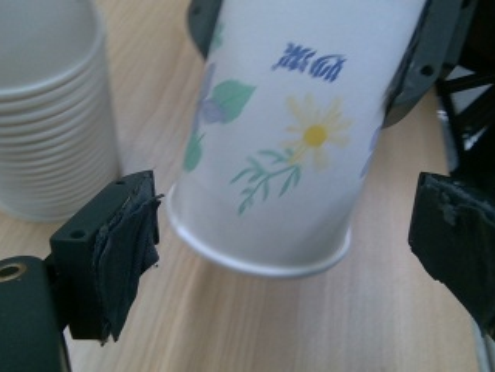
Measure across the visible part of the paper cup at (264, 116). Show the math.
Physical span ≈ 5.3 cm
Endpoints: (198, 98), (372, 147)
Span in pixels = √((372 − 198)² + (147 − 98)²) = 181 px
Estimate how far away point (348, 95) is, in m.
0.088
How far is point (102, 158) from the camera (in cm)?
17.0
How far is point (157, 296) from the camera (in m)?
0.173
